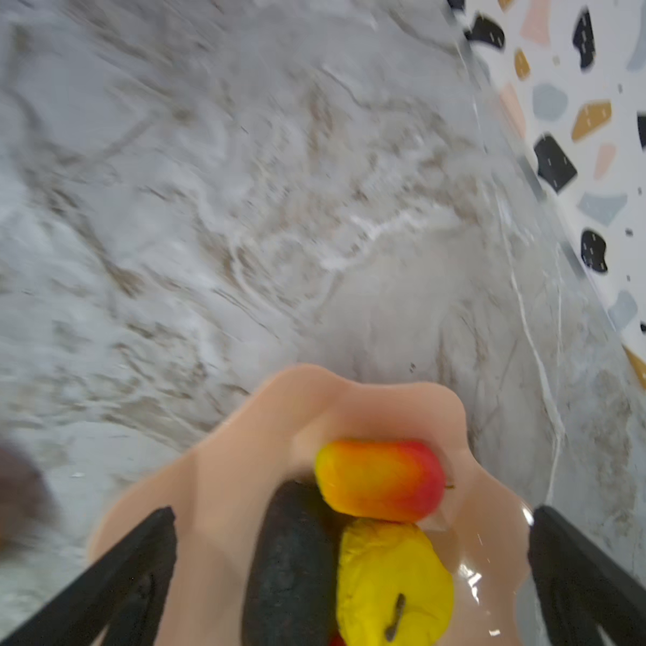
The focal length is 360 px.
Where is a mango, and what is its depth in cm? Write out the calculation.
Pixel: (381, 481)
Edges: (317, 480), (444, 481)
Apparent size = sqrt((444 - 317)^2 + (481 - 480)^2) = 127 px
Actual size ≈ 7.3 cm
Depth = focal length * actual size / apparent size = 360 * 7.3 / 127 = 20.7 cm
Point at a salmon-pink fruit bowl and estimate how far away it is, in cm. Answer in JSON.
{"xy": [309, 409], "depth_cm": 20.9}
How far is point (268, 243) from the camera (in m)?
0.265
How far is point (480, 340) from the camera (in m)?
0.316
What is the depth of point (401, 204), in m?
0.311
